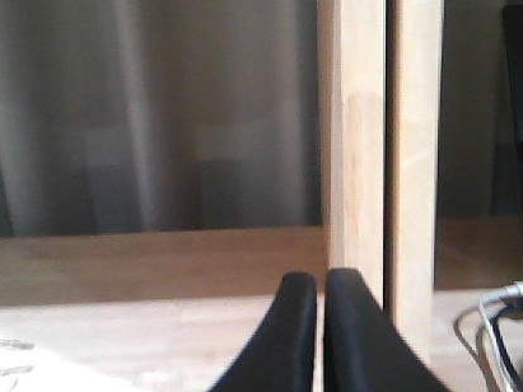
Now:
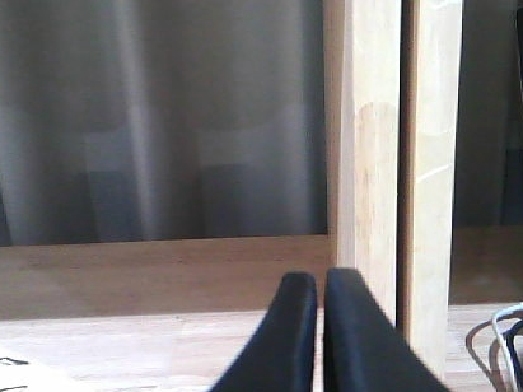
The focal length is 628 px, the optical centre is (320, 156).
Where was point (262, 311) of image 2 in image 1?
[259, 300]
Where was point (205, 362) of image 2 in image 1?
[203, 345]
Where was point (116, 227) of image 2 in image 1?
[116, 220]
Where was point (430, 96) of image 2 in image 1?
[414, 86]
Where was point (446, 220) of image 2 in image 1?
[429, 203]
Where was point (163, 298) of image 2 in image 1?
[162, 286]
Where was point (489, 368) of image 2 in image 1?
[475, 350]
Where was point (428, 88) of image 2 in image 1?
[411, 79]
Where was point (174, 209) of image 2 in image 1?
[173, 202]
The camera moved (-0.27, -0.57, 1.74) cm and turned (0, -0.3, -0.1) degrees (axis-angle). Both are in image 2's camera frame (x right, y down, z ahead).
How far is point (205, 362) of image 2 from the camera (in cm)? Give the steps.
Match in image 1: (203, 345)
Lens distortion: small
Corrected for the turn = (203, 345) rotated by (0, 0.3, 0.1) degrees = (206, 345)
Disparity in y = 345 - 362 = -17 px
Pixels from centre = 345 - 156 = 189 px
Depth = (focal length * move down - pixels from centre * move ahead) / disparity = (628 * (-0.57) - 189 * 1.74) / (-17) = (-357.96 - 328.86) / (-17) = -686.82 / (-17) = 40.4 cm
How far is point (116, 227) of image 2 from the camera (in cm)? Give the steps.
Match in image 1: (116, 220)
Lens distortion: small
Corrected for the turn = (116, 220) rotated by (0, 0.3, 0.1) degrees = (120, 220)
Disparity in y = 220 - 227 = -7 px, too small to triangulate
Depth by eye: about 65.0 cm
